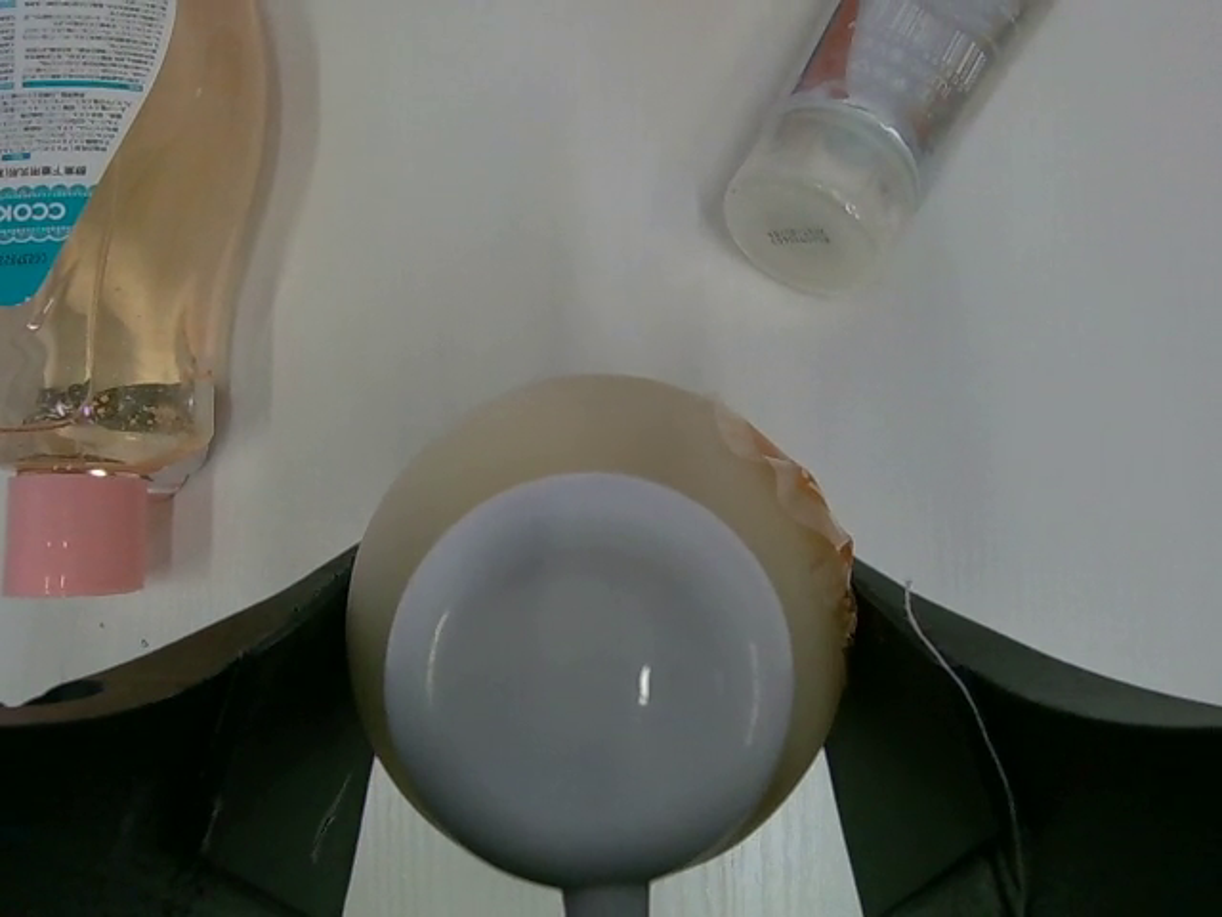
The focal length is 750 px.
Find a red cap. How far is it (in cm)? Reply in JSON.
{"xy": [79, 526], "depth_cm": 18.3}
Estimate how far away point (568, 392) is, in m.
0.109
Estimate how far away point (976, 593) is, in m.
0.218
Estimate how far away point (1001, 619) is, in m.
0.217
